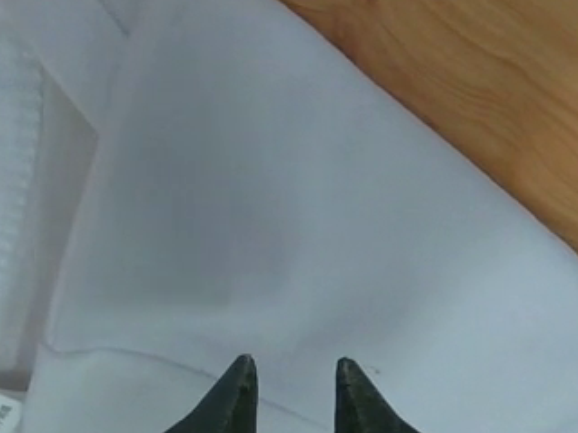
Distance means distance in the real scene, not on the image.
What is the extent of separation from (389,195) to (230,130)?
0.042 m

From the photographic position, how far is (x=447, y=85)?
0.534ft

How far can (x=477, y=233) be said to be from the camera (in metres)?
0.178

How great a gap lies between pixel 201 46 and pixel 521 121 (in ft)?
0.261

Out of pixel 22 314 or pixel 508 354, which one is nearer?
pixel 22 314

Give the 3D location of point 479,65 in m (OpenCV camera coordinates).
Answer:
(0.043, -0.034, 0.162)

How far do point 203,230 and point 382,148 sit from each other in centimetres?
4.5

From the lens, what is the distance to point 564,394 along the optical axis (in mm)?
214

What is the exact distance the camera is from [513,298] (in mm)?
190

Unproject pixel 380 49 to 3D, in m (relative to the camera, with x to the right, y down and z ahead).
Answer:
(0.020, -0.035, 0.154)

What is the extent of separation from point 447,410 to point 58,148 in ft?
0.433

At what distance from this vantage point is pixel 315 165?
0.532 ft

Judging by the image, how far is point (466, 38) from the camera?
15.8 cm

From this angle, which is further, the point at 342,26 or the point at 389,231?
the point at 389,231

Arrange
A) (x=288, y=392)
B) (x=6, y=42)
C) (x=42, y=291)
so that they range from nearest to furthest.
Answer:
(x=6, y=42), (x=42, y=291), (x=288, y=392)

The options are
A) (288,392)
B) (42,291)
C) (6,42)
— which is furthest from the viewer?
(288,392)

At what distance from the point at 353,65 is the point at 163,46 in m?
0.039

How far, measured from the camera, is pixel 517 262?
18.5 cm

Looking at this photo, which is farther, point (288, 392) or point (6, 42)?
point (288, 392)

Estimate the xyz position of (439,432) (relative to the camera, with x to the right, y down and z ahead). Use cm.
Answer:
(4.6, 6.6, 20.8)

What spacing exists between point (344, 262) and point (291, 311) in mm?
18

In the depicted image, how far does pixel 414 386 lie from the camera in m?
0.198

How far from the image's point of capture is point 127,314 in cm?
16.5
